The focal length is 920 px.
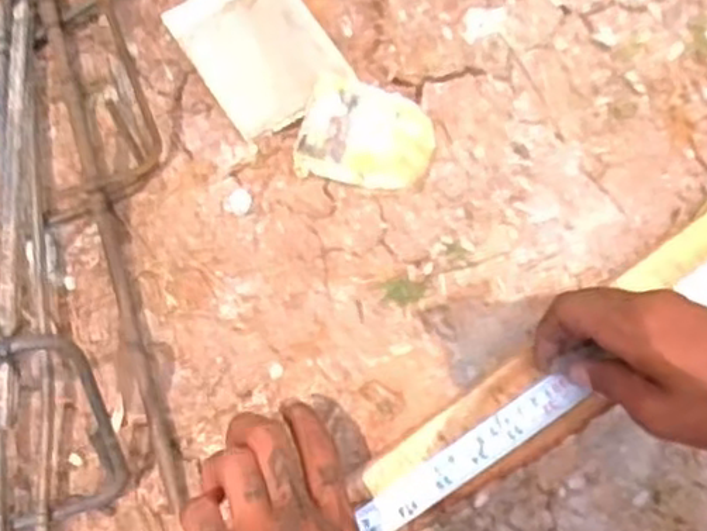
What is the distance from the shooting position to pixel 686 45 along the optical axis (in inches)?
26.62

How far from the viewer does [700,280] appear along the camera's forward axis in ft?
1.837

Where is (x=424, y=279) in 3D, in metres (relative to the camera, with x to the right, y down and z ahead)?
(0.047, 0.009, 0.603)

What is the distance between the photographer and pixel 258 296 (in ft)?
1.961

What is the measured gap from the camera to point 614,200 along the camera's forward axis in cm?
62.8

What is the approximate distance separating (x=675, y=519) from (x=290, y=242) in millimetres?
301

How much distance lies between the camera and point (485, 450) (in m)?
0.531

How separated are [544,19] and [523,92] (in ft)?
0.210

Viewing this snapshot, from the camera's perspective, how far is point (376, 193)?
2.006ft

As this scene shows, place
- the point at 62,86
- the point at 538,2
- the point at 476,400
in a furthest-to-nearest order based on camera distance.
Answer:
the point at 538,2 > the point at 62,86 > the point at 476,400

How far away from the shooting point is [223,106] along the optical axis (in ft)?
2.012

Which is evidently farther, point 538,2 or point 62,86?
point 538,2

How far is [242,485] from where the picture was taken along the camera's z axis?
432 mm

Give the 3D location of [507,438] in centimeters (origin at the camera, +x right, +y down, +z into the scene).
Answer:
(8.9, 10.0, 53.3)

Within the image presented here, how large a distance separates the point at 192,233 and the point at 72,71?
5.39 inches

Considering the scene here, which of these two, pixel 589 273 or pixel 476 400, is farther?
pixel 589 273

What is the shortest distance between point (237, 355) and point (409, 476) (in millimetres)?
142

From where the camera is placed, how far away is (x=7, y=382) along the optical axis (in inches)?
17.36

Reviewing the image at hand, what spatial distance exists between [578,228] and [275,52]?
0.236 metres

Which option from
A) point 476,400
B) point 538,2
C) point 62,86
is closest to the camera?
point 476,400

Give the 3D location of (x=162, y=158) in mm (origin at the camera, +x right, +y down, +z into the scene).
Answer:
(-127, -71, 608)

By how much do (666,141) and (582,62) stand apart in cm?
8.2

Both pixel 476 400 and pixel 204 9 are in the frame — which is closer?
pixel 476 400
